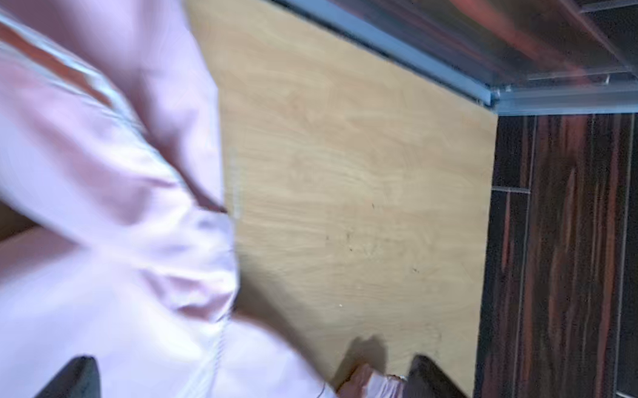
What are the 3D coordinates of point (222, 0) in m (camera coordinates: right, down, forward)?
(-0.074, -0.142, 0.292)

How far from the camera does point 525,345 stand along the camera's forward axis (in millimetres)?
687

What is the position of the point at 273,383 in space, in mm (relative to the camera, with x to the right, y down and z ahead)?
(-36, 122, 310)

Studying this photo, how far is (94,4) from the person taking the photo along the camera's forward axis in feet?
0.580

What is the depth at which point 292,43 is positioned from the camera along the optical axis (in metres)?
0.350

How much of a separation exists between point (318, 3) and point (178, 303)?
0.920ft

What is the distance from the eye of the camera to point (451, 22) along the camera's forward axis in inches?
17.13

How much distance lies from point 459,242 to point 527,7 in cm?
30.7

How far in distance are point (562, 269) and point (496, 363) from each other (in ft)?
0.545

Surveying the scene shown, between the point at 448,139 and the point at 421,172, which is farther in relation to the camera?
the point at 448,139

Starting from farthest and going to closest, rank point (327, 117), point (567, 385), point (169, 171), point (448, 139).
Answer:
point (567, 385) → point (448, 139) → point (327, 117) → point (169, 171)

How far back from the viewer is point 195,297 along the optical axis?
22.1 centimetres

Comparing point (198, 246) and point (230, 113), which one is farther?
point (230, 113)

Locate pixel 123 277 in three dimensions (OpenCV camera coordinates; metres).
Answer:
(-0.100, 0.037, 0.199)

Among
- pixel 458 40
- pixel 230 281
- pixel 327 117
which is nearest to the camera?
pixel 230 281

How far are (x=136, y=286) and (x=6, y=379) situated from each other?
0.210 feet

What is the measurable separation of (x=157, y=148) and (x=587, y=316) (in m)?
0.637

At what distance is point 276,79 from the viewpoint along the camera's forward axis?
34.1cm

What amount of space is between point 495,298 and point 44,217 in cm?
68.2

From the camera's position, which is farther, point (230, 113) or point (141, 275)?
point (230, 113)

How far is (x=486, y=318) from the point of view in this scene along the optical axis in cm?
72.3

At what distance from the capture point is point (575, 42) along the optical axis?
47.3cm

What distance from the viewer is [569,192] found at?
2.166 ft
